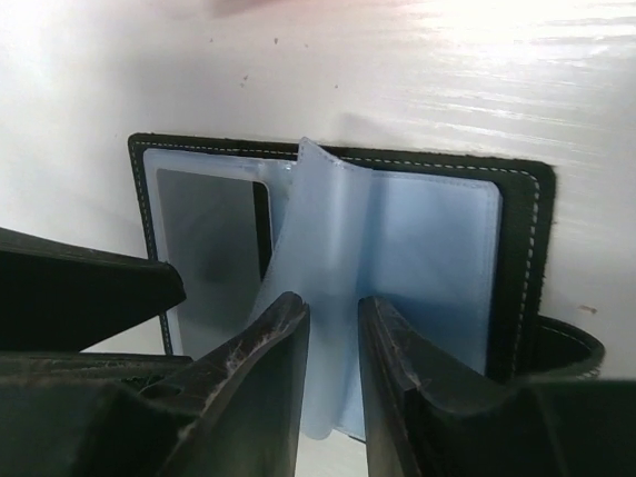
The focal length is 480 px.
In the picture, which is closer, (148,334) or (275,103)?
(275,103)

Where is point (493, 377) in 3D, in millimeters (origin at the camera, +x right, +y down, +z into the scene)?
(50, 40, 133)

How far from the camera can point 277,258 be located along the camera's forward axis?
16.2 cm

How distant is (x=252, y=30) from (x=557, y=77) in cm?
9.5

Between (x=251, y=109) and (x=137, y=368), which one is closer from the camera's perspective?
(x=137, y=368)

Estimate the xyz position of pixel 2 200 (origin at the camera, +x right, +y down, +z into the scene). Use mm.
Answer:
(-186, -22, 291)

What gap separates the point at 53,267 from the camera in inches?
6.37

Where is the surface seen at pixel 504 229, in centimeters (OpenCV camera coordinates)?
(4.9, -0.2, 12.3)

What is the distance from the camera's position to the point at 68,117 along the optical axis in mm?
229

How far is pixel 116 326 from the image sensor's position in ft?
0.59

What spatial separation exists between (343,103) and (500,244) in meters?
0.06

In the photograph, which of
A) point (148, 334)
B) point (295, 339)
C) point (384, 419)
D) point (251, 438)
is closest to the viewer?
point (251, 438)

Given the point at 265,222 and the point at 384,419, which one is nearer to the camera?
the point at 384,419

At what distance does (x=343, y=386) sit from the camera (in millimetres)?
166

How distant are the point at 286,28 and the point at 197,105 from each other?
1.92 inches

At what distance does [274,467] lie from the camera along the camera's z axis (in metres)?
0.09

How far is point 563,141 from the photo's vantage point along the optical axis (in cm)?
11.3

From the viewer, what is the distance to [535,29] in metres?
0.11

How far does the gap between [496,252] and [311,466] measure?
127 mm

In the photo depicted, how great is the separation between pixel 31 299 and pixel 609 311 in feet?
0.58

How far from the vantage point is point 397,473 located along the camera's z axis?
0.08m

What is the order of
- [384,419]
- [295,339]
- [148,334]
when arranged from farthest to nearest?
[148,334]
[295,339]
[384,419]

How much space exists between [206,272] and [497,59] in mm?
128
